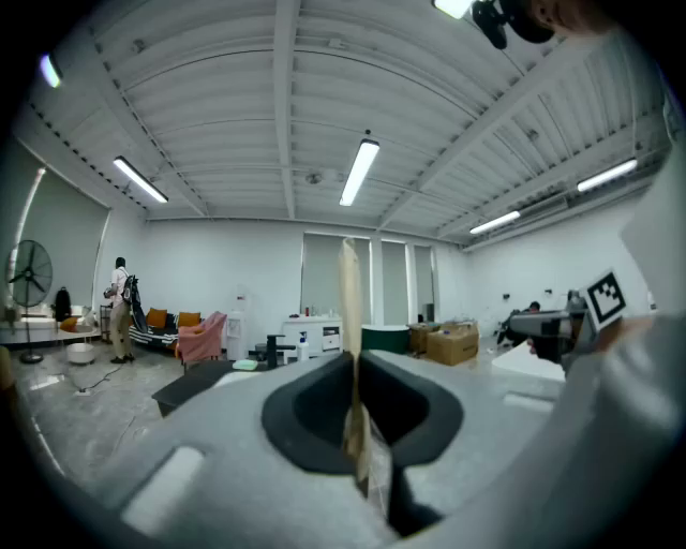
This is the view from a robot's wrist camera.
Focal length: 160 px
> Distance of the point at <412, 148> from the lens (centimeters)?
203.1 centimeters, roughly.
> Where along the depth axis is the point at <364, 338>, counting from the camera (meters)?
About 3.284 meters.
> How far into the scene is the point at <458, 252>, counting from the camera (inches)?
214.6 inches, roughly.
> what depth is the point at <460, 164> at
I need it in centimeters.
218.6 centimeters from the camera.
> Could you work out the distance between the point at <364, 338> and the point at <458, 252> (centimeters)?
My estimate is 486.3 centimeters.
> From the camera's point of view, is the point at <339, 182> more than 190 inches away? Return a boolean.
false
